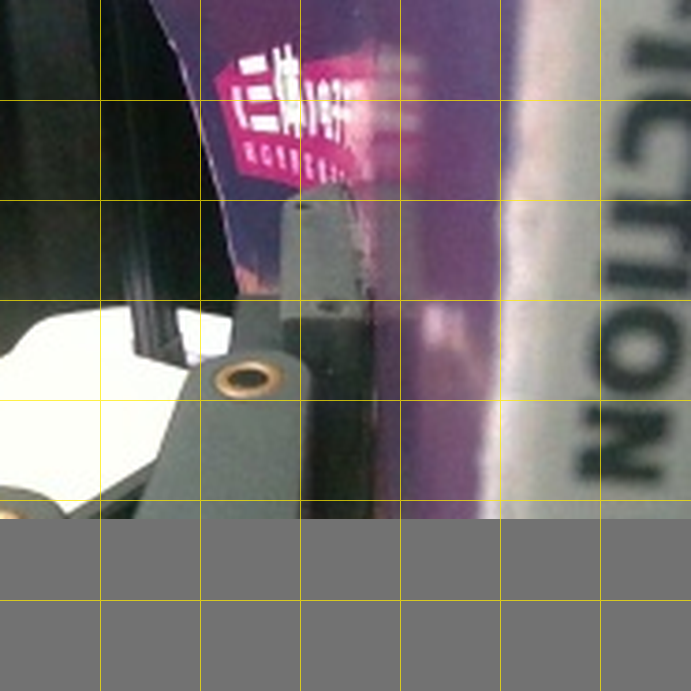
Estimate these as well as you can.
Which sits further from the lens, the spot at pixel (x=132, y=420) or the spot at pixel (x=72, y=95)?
The spot at pixel (x=72, y=95)
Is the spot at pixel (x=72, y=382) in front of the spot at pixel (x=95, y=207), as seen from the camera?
Yes
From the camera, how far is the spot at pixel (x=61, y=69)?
5 ft
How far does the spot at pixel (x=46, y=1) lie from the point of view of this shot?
5 ft
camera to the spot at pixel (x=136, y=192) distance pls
5 ft
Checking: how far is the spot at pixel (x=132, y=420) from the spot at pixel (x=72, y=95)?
4 ft
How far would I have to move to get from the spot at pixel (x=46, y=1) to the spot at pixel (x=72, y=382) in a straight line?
3 ft
